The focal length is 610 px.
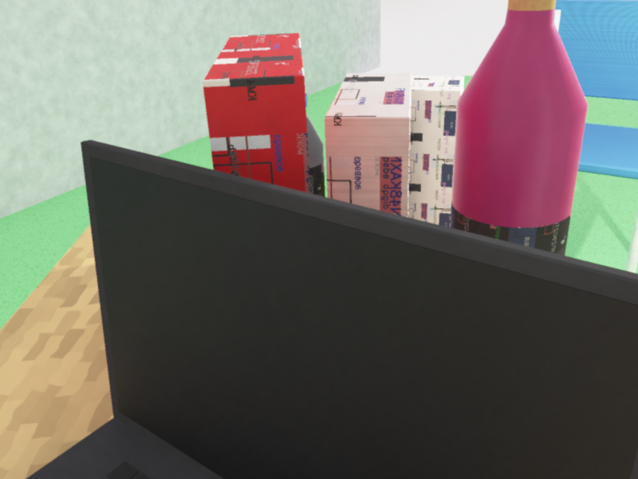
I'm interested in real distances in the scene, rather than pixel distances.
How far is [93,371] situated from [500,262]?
1.403ft

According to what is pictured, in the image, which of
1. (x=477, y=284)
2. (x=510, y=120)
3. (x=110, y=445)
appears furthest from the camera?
(x=110, y=445)

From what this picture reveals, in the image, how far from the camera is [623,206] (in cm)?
254.6

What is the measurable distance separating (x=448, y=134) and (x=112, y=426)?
1.381 feet

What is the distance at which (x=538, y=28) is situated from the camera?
0.393m

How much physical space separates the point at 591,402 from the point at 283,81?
22.7cm

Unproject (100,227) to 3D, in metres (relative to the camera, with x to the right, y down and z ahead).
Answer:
(-0.149, -0.008, 0.413)

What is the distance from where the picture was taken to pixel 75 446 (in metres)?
0.450

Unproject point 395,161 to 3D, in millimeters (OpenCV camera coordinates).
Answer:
(59, -60, 468)

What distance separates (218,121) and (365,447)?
20.0cm

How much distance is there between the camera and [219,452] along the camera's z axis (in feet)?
1.315

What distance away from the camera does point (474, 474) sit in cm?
27.9

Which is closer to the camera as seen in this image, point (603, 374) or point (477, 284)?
point (603, 374)

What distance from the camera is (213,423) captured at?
0.396 metres

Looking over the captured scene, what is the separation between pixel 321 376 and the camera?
323 millimetres

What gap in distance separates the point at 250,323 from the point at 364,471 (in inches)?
3.99

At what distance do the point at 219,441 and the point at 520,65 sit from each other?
314 millimetres

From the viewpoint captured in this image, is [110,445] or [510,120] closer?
[510,120]

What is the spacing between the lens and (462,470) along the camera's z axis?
0.283 metres

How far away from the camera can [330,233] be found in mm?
291

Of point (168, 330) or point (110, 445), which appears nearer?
point (168, 330)

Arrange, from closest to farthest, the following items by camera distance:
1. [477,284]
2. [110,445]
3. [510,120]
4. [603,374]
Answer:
[603,374], [477,284], [510,120], [110,445]

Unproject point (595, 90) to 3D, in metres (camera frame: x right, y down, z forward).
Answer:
(0.906, -0.489, 1.986)
